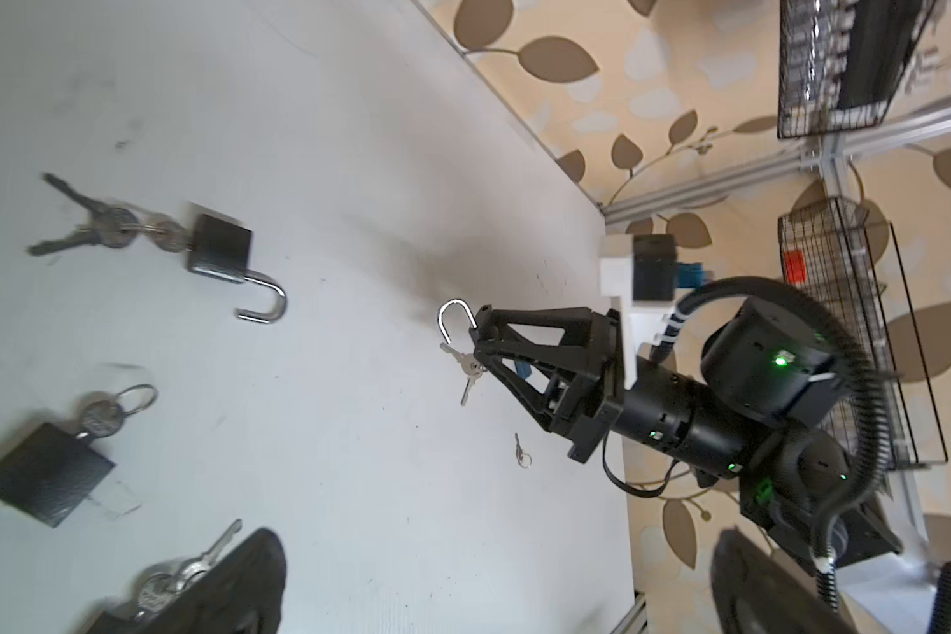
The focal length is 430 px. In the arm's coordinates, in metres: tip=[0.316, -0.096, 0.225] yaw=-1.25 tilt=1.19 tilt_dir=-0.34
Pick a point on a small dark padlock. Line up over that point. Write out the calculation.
Small dark padlock: pixel (49, 472)
Spot straight below the gripper: (117, 519)
Gap right in the picture ≈ -0.032 m
Gap up in the picture ≈ 0.019 m
Picture right, in the arm's axes = (cos(yaw), sin(yaw)) = (cos(-1.25), sin(-1.25)) = (0.315, -0.949)
Picture up, in the arm's axes = (-sin(yaw), cos(yaw)) = (0.949, 0.315)
Move = gap right · picture right + gap up · picture up = -0.032 · (0.315, -0.949) + 0.019 · (0.949, 0.315) = (0.008, 0.036) m
Target = tip + move = (0.316, -0.096) + (0.008, 0.036) = (0.324, -0.060) m
Distance to move = √(0.008² + 0.036²) = 0.037 m
Lined up before the move (within 0.02 m)? 0.037 ≥ 0.02, so no
